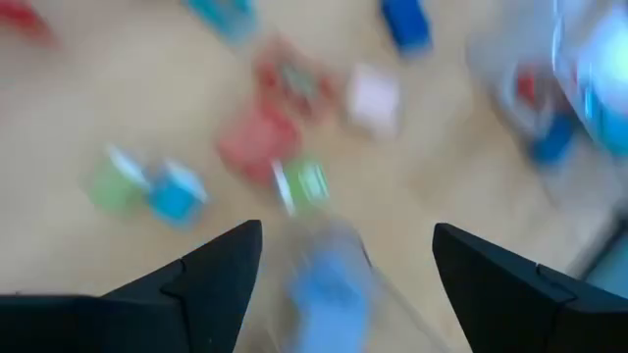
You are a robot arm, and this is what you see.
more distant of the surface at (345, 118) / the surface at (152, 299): The surface at (345, 118).
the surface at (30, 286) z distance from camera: 0.226 meters.
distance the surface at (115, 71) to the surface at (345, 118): 0.194 meters.
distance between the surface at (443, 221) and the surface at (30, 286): 0.349 meters.
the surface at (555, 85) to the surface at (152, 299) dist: 0.401 meters.
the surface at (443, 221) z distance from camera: 0.323 meters.
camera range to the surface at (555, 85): 0.323 meters.
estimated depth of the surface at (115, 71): 0.246 meters.
